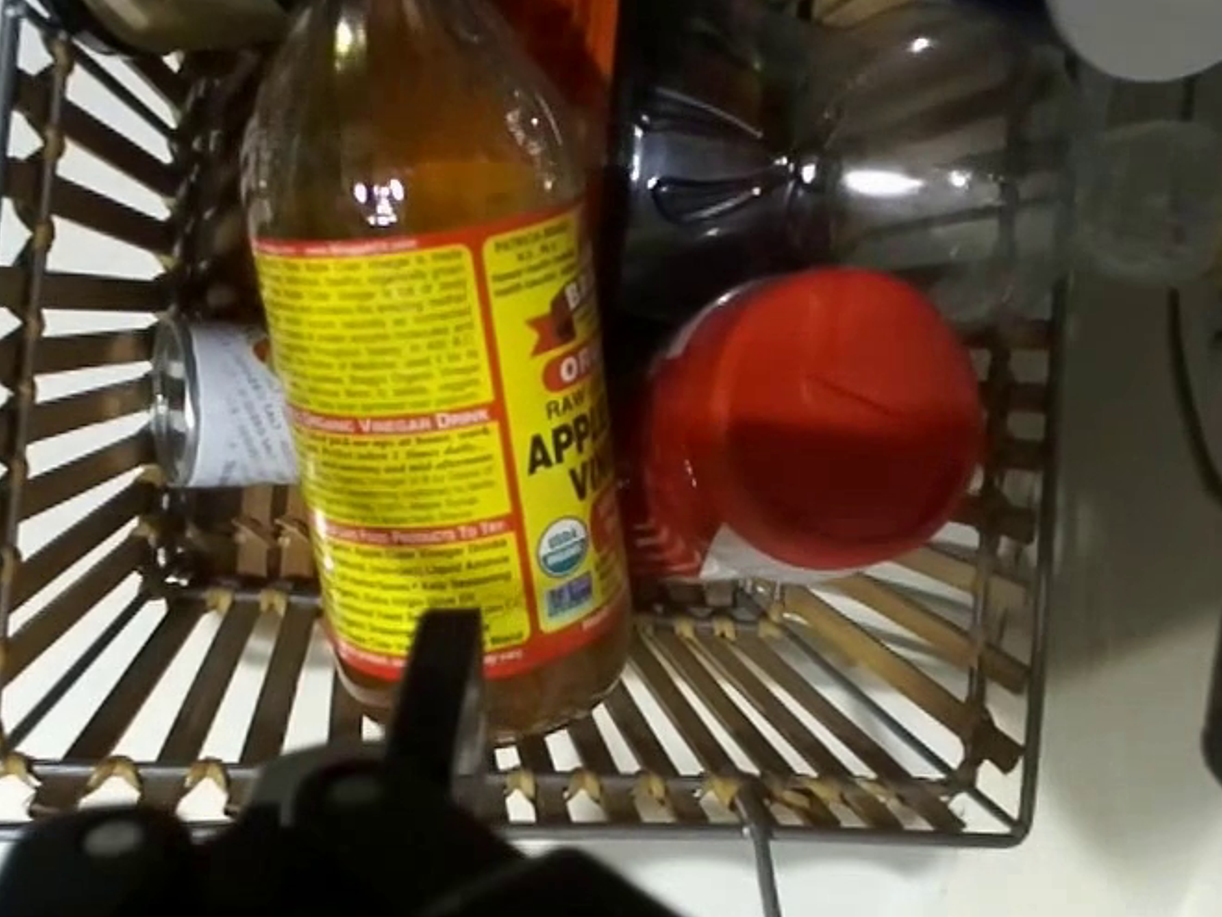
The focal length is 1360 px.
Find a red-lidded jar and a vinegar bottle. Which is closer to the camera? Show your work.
Red-lidded jar: at (828, 419), depth ~ 28.1 cm
Vinegar bottle: at (428, 430), depth ~ 25.4 cm
Comparison: 25.4 < 28.1
Closer: vinegar bottle
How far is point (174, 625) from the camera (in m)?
0.323
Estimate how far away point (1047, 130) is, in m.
0.317
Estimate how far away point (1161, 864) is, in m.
0.418
